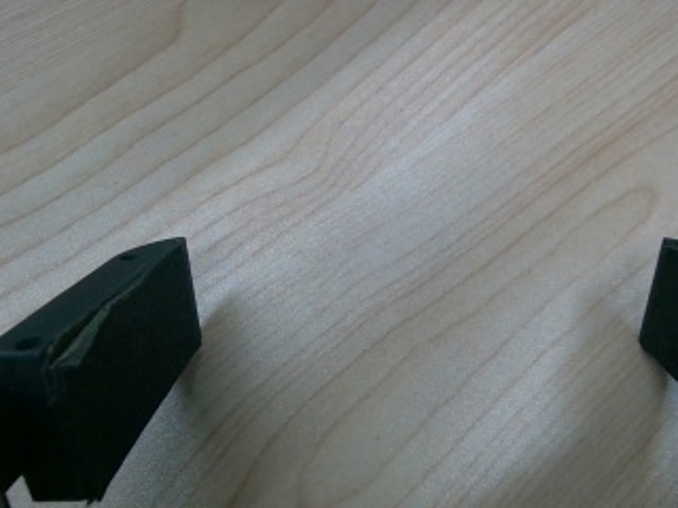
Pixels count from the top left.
Order the spot at pixel [276, 424] and the spot at pixel [617, 34] by distance to the camera: which is closest? Answer in a sentence.
Of the spot at pixel [617, 34] and the spot at pixel [276, 424], the one nearer the lens is the spot at pixel [276, 424].
I want the one farther from the camera, the spot at pixel [297, 22] or the spot at pixel [337, 314]. Answer in a sentence.
As for the spot at pixel [297, 22] and the spot at pixel [337, 314], the farther away is the spot at pixel [297, 22].
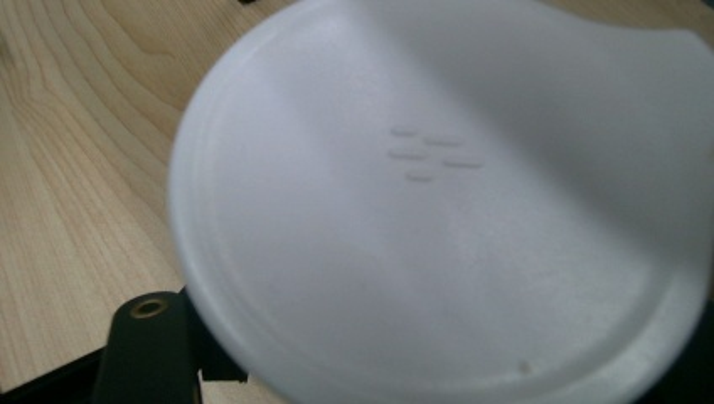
Order the spot at pixel [21, 295] and the spot at pixel [22, 138] by distance to the camera: which is closest? Answer in a sentence.
Of the spot at pixel [22, 138] and the spot at pixel [21, 295], the one nearer the lens is the spot at pixel [21, 295].
I want the one farther from the camera, the spot at pixel [78, 300] or the spot at pixel [21, 128]. Answer in a sentence.
As for the spot at pixel [78, 300] and the spot at pixel [21, 128], the farther away is the spot at pixel [21, 128].
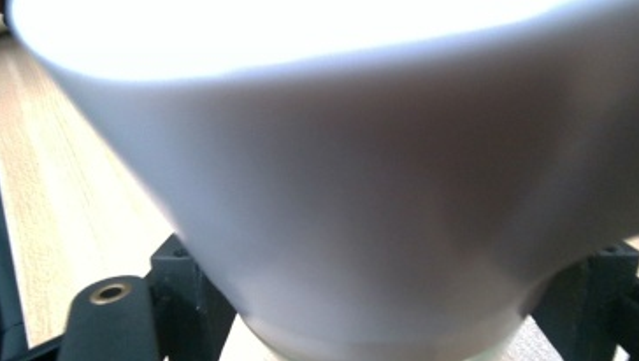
Order the spot at pixel [72, 251] and the spot at pixel [206, 337] by distance to the camera: which is closest? Answer in a sentence.
Of the spot at pixel [206, 337] and the spot at pixel [72, 251], the one nearer the lens is the spot at pixel [206, 337].
I want the one farther from the camera, the spot at pixel [185, 304] or the spot at pixel [64, 183]. Answer in a sentence.
As for the spot at pixel [185, 304] and the spot at pixel [64, 183], the farther away is the spot at pixel [64, 183].
